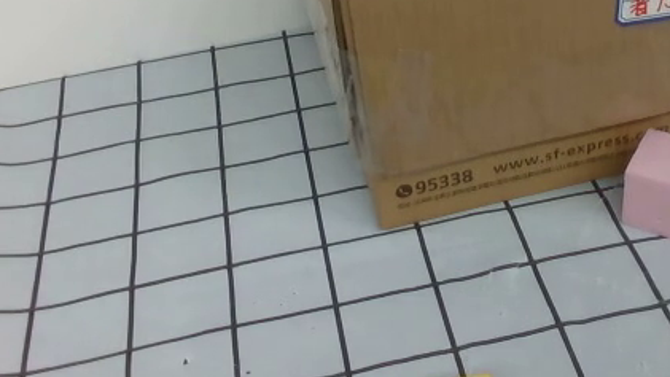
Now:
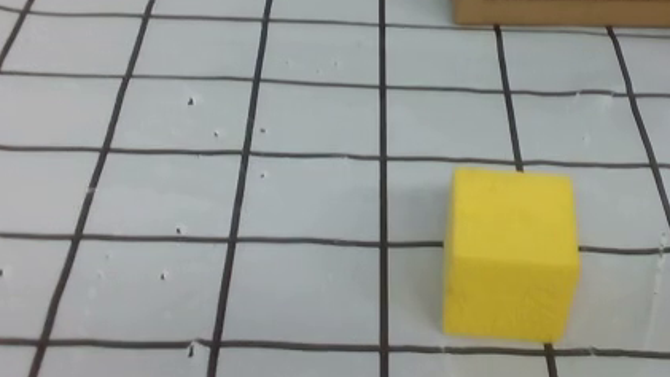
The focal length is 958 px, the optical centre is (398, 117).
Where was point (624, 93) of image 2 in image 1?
[527, 261]
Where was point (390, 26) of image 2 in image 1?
[331, 245]
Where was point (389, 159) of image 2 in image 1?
[353, 373]
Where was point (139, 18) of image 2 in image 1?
[126, 291]
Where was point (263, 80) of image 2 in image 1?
[239, 325]
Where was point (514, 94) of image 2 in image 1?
[441, 285]
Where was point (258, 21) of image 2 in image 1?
[223, 268]
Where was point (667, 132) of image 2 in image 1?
[565, 290]
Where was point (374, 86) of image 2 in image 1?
[329, 306]
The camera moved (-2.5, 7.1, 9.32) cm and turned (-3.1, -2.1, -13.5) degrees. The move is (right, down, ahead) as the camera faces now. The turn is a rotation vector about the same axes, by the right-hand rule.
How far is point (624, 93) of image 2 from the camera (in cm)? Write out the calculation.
In image 1: (527, 261)
Lens distortion: small
Without the rotation = (527, 261) rotated by (3.1, 2.1, 13.5) degrees = (530, 240)
Shift in y = 240 - 93 = 147 px
Pixels from centre = 240 - 117 = 123 px
Depth = (focal length * move down - pixels from centre * move ahead) / shift = (958 * 7.1 - 123 * 9.32) / 147 = (6801.8 - 1146.36) / 147 = 5655.44 / 147 = 38.5 cm
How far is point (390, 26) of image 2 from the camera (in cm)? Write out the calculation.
In image 1: (331, 245)
Lens distortion: small
Without the rotation = (331, 245) rotated by (3.1, 2.1, 13.5) degrees = (344, 178)
Shift in y = 178 - 26 = 152 px
Pixels from centre = 178 - 117 = 61 px
Depth = (focal length * move down - pixels from centre * move ahead) / shift = (958 * 7.1 - 61 * 9.32) / 152 = (6801.8 - 568.52) / 152 = 6233.28 / 152 = 41.0 cm
